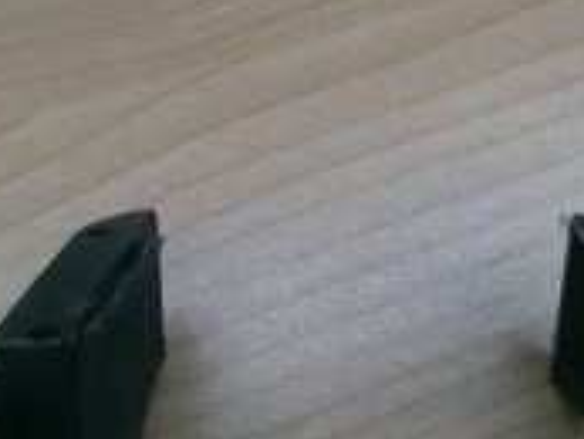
Is the surface at (x=501, y=173) more in the foreground than the surface at (x=460, y=423)?
no
Tell me how far it is between the surface at (x=460, y=423) and the surface at (x=72, y=254). Answer in mm.
The actual distance between the surface at (x=460, y=423) and the surface at (x=72, y=254) is close to 59 millimetres.
Going by depth from the camera, is the surface at (x=389, y=227) the nearer one relative to the surface at (x=72, y=254)?
no
What's the straight distance from the surface at (x=447, y=329) over to the surface at (x=501, y=173) in mm?
Measured point to point, the surface at (x=447, y=329) and the surface at (x=501, y=173) are 30 millimetres apart.
Give me the depth of the surface at (x=447, y=329). Answer in mm.
The range from the camera to the surface at (x=447, y=329) is 110 millimetres.
Judging from the image, how far is the surface at (x=575, y=288) from the surface at (x=389, y=227) in mm?
Going straight from the surface at (x=575, y=288) to the surface at (x=389, y=227) covers 36 millimetres.
Could you estimate how far the surface at (x=575, y=288) is from the camera in mm?
The distance between the lens and the surface at (x=575, y=288) is 89 millimetres.
Camera-to-surface at (x=332, y=261) range in mm?
The distance between the lens and the surface at (x=332, y=261) is 115 millimetres.
